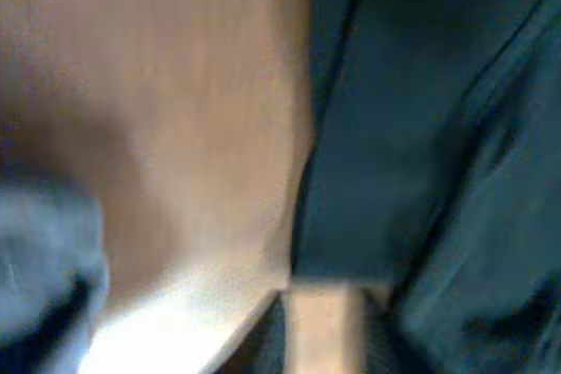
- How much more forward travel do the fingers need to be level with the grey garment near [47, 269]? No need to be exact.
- 1 inch
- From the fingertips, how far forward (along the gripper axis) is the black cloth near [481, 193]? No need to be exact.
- 3 inches
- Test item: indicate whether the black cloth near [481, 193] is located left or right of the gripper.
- Right
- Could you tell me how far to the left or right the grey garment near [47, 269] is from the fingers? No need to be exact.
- Left: 4 inches
